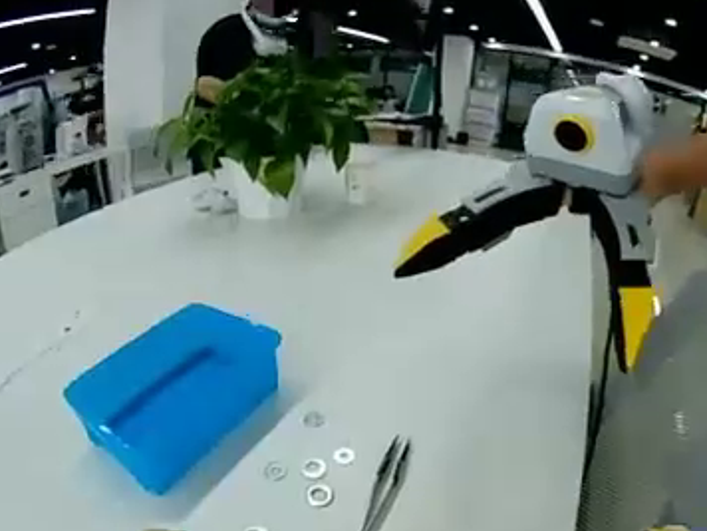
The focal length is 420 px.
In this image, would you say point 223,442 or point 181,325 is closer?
point 223,442

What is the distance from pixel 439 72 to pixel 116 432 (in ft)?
6.24

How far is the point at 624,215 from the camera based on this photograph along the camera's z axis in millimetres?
242

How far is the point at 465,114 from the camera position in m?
6.26

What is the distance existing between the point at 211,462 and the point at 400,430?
0.504 feet

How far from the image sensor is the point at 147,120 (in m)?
2.86

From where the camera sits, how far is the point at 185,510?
0.24 m

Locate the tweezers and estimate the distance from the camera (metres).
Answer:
(378, 500), 0.253 metres

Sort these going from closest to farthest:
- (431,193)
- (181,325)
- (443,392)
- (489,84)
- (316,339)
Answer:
(443,392), (181,325), (316,339), (431,193), (489,84)

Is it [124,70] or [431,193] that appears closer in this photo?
[431,193]

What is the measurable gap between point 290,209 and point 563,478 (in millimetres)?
716

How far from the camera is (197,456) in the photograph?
0.28m

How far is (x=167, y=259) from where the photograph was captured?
654 mm

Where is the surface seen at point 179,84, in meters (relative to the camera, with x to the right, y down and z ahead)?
(-1.330, -1.415, 2.797)

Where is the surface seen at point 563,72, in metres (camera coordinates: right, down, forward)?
(2.995, -3.118, 5.383)

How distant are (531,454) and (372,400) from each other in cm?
14.4

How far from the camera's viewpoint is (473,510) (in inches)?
9.48

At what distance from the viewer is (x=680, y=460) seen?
214 millimetres
